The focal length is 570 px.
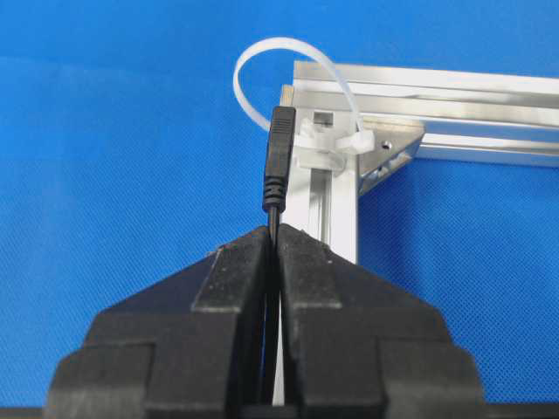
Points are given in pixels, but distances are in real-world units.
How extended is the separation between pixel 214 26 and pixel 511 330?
0.213m

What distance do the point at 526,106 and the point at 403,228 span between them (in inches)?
2.90

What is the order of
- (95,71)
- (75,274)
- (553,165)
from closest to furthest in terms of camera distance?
(75,274) → (553,165) → (95,71)

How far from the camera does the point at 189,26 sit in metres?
0.310

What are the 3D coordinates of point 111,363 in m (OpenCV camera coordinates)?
(-0.021, 0.019, 0.072)

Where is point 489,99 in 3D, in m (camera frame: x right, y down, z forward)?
(0.092, -0.051, 0.244)

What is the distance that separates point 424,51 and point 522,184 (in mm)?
92

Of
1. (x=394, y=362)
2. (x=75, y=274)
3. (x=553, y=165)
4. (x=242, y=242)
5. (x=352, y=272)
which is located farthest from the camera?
(x=553, y=165)

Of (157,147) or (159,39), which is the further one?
(159,39)

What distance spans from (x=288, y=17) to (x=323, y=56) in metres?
0.140

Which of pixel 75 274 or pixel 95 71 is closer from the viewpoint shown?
pixel 75 274

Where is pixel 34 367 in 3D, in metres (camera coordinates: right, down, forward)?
(-0.091, 0.056, 0.213)

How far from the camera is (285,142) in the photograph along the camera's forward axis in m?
0.168

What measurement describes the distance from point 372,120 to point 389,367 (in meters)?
0.180

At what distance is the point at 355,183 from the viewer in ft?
0.733

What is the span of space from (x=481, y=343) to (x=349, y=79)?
12.2cm

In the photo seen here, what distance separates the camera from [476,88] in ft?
0.804

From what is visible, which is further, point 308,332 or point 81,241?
point 81,241

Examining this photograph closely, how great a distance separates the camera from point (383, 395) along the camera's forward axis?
0.227 feet

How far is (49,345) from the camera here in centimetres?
21.7

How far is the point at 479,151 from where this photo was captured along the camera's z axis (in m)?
0.251

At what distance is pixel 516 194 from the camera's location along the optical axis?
255 mm

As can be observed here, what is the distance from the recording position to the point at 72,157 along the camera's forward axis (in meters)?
0.263
